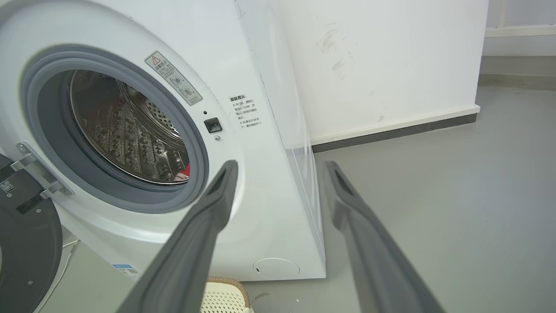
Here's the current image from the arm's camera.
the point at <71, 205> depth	19 in
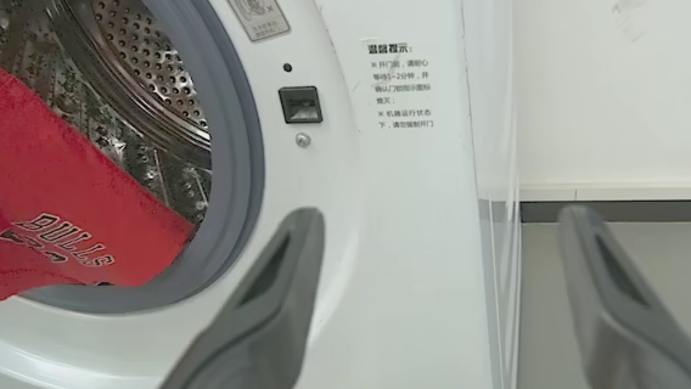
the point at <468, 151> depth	13 in
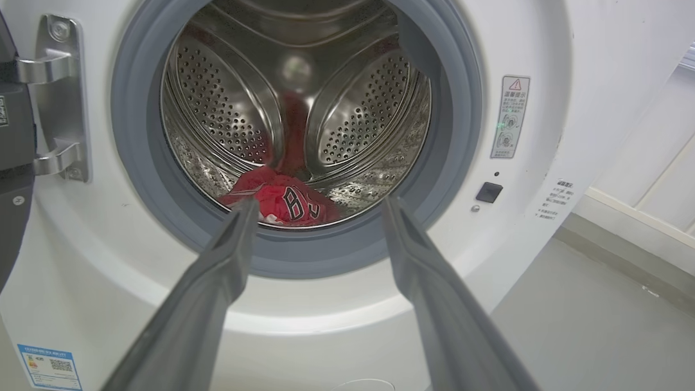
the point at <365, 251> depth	15 in
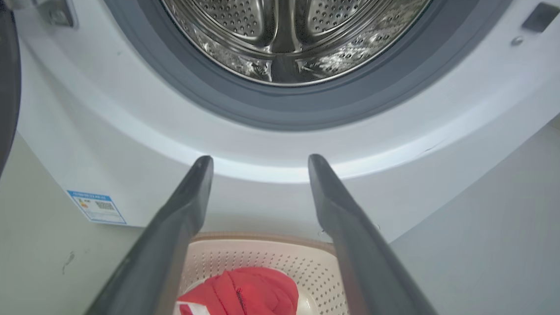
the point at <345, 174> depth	14 in
